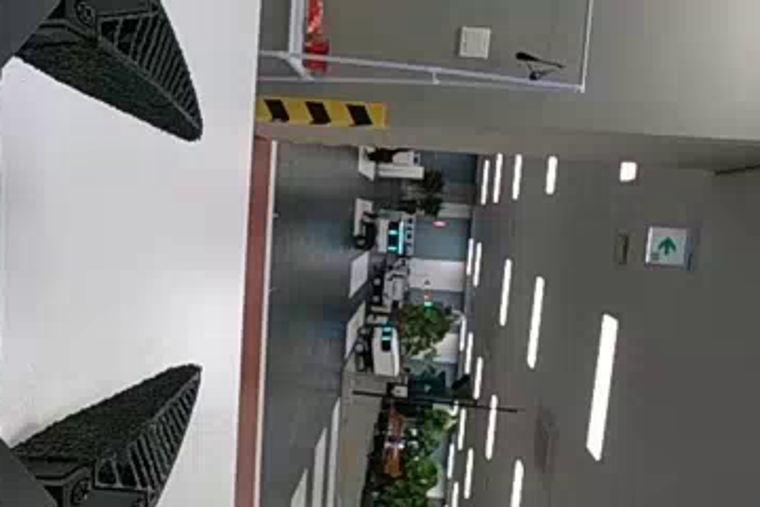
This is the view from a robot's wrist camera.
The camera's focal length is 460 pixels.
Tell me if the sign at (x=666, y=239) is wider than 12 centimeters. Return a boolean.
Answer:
True
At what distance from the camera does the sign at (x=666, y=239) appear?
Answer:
It's 2.813 meters away.
